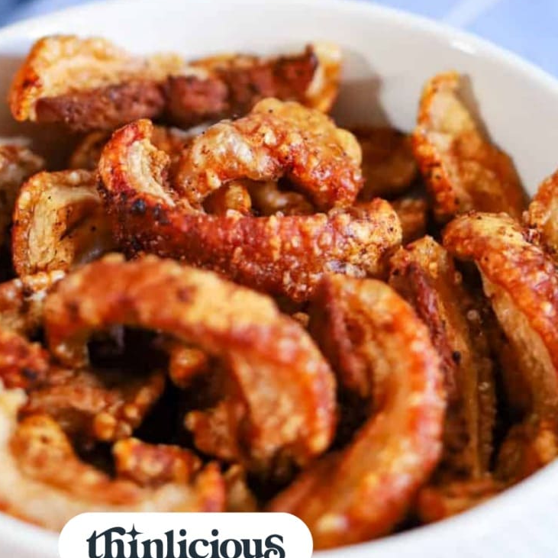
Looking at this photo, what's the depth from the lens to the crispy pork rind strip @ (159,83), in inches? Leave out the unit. 15
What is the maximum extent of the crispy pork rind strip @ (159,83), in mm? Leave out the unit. 62
